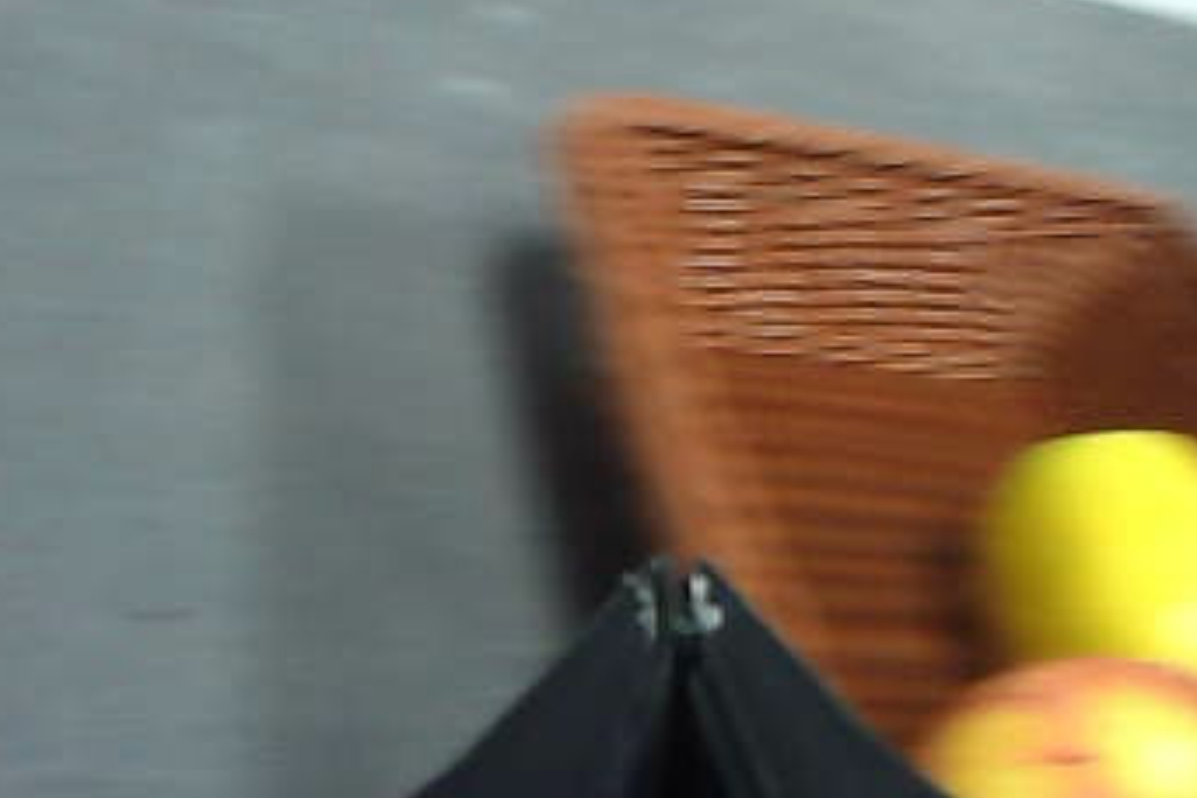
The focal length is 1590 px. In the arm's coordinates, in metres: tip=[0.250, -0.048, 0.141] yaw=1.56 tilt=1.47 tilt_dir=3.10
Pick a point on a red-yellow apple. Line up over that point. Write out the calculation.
Red-yellow apple: pixel (1146, 792)
Going straight down, the gripper lands: below the picture
Offset right in the picture ≈ 0.083 m
Offset up in the picture ≈ 0.057 m
Picture right, in the arm's axes = (cos(yaw), sin(yaw)) = (cos(1.56), sin(1.56)) = (0.011, 1.000)
Picture up, in the arm's axes = (-sin(yaw), cos(yaw)) = (-1.000, 0.011)
Move = offset right × picture right + offset up × picture up = 0.083 × (0.011, 1.000) + 0.057 × (-1.000, 0.011) = (-0.056, 0.084) m
New position = tip + move = (0.250, -0.048) + (-0.056, 0.084) = (0.194, 0.036) m
Distance to move = √((-0.056)² + 0.084²) = 0.101 m
Lined up before the move (within 0.02 m)? 0.101 ≥ 0.02, so no
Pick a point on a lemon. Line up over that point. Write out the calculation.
Lemon: pixel (1156, 561)
Going straight down, the gripper lands: below the picture
Offset right in the picture ≈ 0.112 m
Offset up in the picture ≈ 0.132 m
Picture right, in the arm's axes = (cos(yaw), sin(yaw)) = (cos(1.56), sin(1.56)) = (0.011, 1.000)
Picture up, in the arm's axes = (-sin(yaw), cos(yaw)) = (-1.000, 0.011)
Move = offset right × picture right + offset up × picture up = 0.112 × (0.011, 1.000) + 0.132 × (-1.000, 0.011) = (-0.131, 0.113) m
New position = tip + move = (0.250, -0.048) + (-0.131, 0.113) = (0.119, 0.065) m
Distance to move = √((-0.131)² + 0.113²) = 0.173 m
Lined up before the move (within 0.02 m)? 0.173 ≥ 0.02, so no
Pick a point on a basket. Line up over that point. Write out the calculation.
Basket: pixel (862, 330)
Going straight down, the gripper lands: below the picture
Offset right in the picture ≈ 0.083 m
Offset up in the picture ≈ 0.269 m
Picture right, in the arm's axes = (cos(yaw), sin(yaw)) = (cos(1.56), sin(1.56)) = (0.011, 1.000)
Picture up, in the arm's axes = (-sin(yaw), cos(yaw)) = (-1.000, 0.011)
Move = offset right × picture right + offset up × picture up = 0.083 × (0.011, 1.000) + 0.269 × (-1.000, 0.011) = (-0.268, 0.086) m
New position = tip + move = (0.250, -0.048) + (-0.268, 0.086) = (-0.018, 0.038) m
Distance to move = √((-0.268)² + 0.086²) = 0.281 m
Lined up before the move (within 0.02 m)? 0.281 ≥ 0.02, so no
